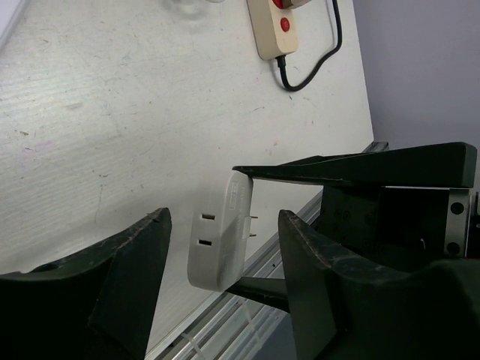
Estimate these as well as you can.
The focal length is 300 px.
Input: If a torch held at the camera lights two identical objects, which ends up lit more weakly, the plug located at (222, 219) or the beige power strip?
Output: The beige power strip.
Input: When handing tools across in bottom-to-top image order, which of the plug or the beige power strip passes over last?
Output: The beige power strip.
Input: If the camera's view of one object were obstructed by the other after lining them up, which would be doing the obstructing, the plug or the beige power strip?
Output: The plug.
